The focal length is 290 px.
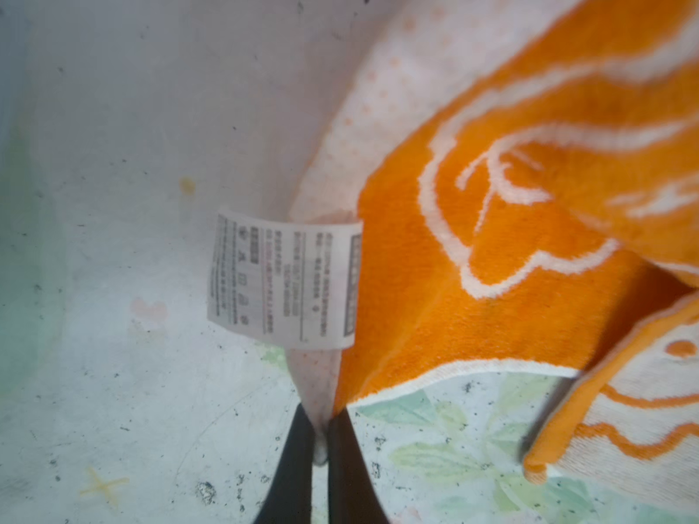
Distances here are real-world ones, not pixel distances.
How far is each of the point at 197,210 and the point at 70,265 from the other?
63mm

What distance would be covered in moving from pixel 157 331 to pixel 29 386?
0.251 ft

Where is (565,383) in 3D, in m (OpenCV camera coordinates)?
(0.111, 0.059, 0.166)

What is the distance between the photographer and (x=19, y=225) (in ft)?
0.360

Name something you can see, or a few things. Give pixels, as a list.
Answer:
- white care label (284, 280)

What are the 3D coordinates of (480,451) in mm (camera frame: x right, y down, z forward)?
(73, 101, 179)

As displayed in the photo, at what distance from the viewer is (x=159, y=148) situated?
0.106m

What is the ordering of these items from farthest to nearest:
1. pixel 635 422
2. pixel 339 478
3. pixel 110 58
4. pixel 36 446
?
pixel 635 422 → pixel 36 446 → pixel 110 58 → pixel 339 478

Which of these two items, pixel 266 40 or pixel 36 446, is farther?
pixel 36 446

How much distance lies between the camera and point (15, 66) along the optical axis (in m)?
0.092

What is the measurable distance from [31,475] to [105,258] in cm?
14.4

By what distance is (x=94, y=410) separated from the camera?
0.145 metres

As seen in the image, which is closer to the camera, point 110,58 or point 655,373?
point 110,58

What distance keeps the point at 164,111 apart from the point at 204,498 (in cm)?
19.9

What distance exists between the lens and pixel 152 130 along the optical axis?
0.342ft

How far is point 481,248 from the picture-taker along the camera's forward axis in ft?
0.416

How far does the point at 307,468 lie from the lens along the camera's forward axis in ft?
0.224

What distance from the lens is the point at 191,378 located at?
5.64 inches
